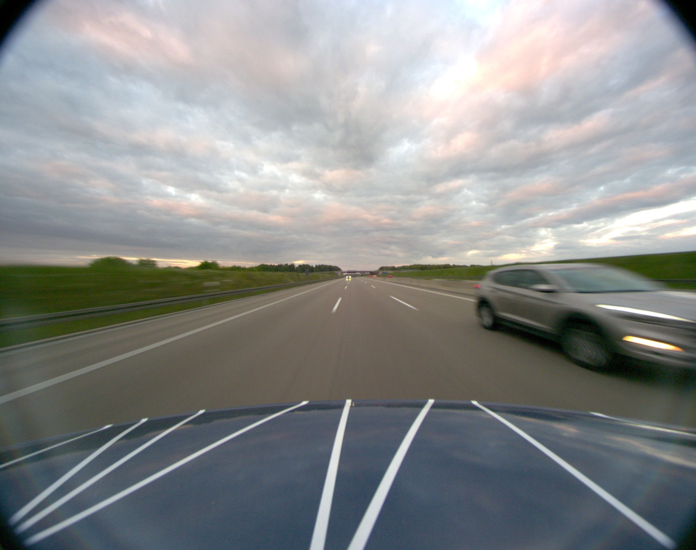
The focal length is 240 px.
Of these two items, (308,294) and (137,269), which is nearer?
(137,269)

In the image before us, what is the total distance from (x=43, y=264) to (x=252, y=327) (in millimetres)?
12514

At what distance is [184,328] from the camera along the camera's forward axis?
8.59m

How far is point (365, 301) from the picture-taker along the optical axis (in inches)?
591

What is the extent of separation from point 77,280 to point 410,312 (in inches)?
624

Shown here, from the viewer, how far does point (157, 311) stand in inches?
417

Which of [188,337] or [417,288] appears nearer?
[188,337]

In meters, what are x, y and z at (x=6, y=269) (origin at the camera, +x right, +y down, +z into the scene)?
(-14.36, -0.34, 10.23)

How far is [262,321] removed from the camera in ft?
30.5

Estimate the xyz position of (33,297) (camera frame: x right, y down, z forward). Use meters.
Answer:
(-12.41, 0.77, 9.59)

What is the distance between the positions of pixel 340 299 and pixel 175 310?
9385mm

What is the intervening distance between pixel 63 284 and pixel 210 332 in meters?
9.09

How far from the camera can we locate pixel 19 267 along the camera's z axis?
10900mm

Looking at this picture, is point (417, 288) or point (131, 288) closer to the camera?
point (131, 288)

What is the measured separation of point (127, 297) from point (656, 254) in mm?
48125

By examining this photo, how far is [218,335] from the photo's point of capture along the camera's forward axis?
23.7 ft

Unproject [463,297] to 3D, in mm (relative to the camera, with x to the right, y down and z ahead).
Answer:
(3537, 617, 7558)

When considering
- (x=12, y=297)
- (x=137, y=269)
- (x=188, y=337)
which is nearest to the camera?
(x=188, y=337)

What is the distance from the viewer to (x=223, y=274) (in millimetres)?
24605

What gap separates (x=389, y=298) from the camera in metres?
16.3

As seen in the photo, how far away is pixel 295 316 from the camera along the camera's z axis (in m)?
10.2

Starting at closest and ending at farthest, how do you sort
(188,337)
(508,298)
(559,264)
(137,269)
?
(508,298) < (188,337) < (137,269) < (559,264)

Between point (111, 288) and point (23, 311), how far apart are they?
4.11m
